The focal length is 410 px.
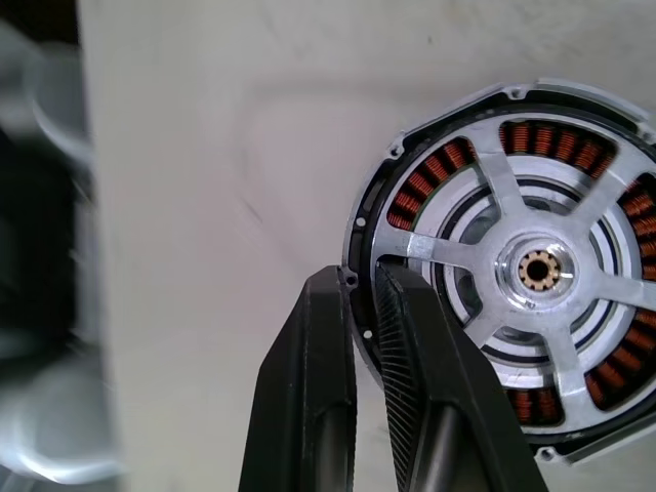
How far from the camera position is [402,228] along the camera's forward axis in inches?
4.03

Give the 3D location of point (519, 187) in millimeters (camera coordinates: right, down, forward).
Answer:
(47, -14, 98)

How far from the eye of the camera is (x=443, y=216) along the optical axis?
0.10 m

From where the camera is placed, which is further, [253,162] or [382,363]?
[253,162]

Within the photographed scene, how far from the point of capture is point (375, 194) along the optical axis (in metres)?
0.10

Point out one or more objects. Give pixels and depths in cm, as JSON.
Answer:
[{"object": "motor housing", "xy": [533, 271], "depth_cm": 9.2}]

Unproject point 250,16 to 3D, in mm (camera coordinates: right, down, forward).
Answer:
(-27, -87, 152)

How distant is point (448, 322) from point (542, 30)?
112mm

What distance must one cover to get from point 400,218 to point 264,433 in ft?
0.21

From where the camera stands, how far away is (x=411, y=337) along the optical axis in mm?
67

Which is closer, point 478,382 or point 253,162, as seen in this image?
point 478,382

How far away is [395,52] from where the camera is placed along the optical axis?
0.460ft

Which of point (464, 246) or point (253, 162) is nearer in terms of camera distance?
point (464, 246)

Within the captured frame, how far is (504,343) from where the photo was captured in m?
0.10

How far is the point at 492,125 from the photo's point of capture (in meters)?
0.10

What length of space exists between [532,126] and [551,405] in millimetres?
66

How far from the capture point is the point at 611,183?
0.09 m

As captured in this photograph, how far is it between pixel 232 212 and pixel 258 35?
2.66 inches
